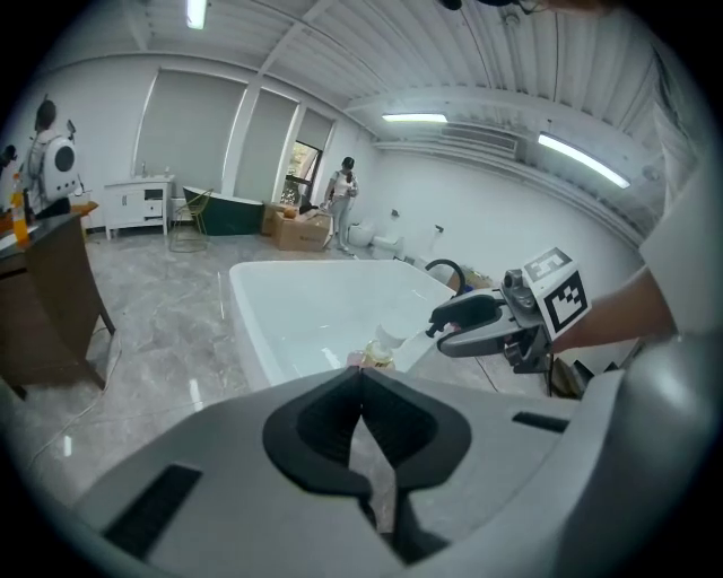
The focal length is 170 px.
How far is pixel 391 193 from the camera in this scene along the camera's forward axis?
3.96m

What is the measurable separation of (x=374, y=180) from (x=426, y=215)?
185.9 centimetres

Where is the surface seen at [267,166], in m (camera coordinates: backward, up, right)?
(-2.651, 2.295, -1.823)

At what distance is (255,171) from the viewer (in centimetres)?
255.7

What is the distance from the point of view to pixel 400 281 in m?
1.68

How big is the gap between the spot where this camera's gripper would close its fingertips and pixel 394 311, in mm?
1634

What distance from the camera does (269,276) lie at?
78.6 cm

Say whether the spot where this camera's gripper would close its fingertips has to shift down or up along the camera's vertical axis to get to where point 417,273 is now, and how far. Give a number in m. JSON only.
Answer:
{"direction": "up", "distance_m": 0.161}

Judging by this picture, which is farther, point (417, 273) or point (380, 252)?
point (380, 252)

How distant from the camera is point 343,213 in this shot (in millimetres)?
3082

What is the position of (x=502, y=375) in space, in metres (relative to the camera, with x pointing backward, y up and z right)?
(-1.440, -1.011, 1.564)

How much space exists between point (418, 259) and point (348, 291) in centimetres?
222.1

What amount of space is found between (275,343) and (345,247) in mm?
2779

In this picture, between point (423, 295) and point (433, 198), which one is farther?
point (433, 198)

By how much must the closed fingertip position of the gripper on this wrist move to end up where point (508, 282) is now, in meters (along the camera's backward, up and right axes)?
(-0.087, 0.056, 0.201)

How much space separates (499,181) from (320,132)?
149.51 inches

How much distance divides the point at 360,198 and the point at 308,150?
1.77 m

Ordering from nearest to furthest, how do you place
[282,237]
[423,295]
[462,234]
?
[423,295]
[282,237]
[462,234]

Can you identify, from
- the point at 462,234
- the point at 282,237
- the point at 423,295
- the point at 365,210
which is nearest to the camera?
the point at 423,295

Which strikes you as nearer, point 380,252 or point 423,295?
point 423,295

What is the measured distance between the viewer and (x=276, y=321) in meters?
0.91

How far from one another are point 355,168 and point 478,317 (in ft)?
15.32

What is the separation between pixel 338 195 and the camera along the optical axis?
2842 mm

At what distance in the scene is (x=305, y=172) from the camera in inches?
137.35

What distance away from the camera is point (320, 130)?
289.2cm

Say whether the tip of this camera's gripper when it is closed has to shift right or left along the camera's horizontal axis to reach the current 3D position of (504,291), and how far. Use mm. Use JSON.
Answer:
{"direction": "right", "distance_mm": 200}

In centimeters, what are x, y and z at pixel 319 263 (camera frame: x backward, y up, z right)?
(-99.0, 12.7, -25.2)
